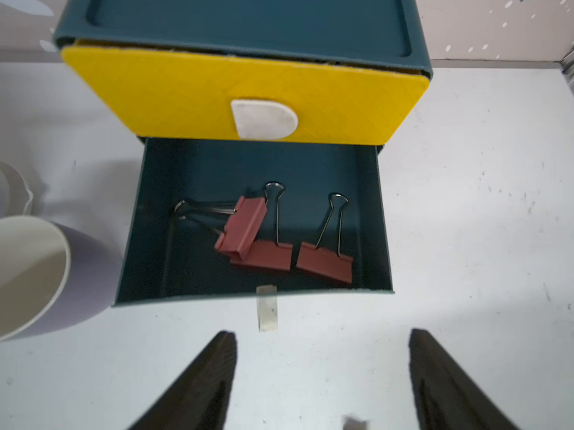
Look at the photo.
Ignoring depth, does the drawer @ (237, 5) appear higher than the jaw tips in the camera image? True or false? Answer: true
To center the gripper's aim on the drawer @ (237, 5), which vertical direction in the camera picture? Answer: up
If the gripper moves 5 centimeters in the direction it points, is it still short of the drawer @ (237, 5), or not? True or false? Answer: true
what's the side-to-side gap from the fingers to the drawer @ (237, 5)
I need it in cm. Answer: left: 4.6
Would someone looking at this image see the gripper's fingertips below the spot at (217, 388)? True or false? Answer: false
